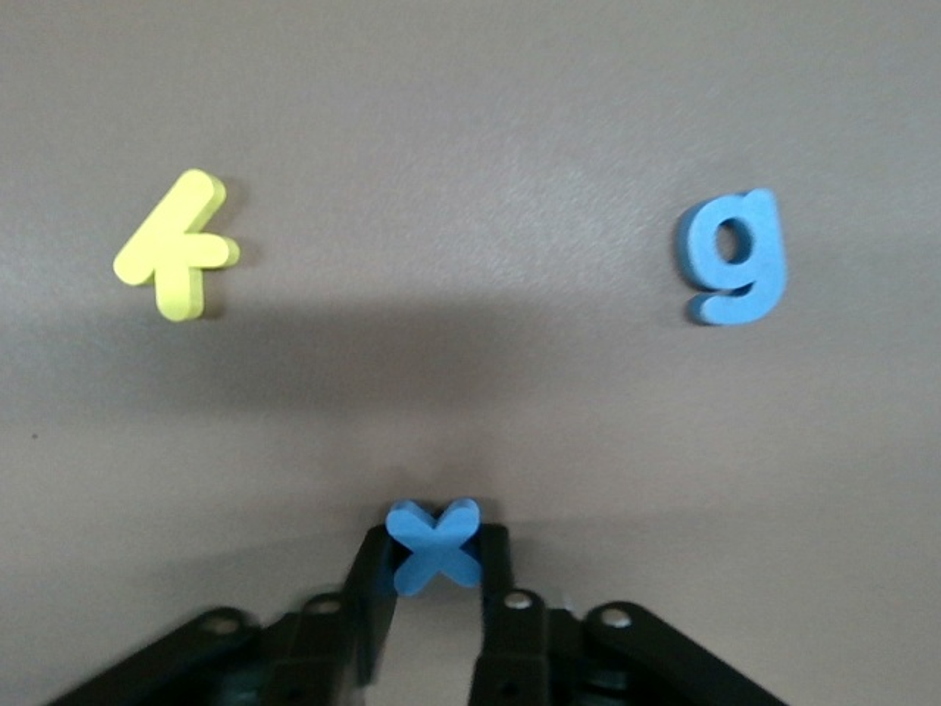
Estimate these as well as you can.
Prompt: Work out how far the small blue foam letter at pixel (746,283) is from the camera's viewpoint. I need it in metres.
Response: Close to 0.143 m.

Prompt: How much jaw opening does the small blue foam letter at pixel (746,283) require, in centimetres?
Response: Just about 2.5 cm.

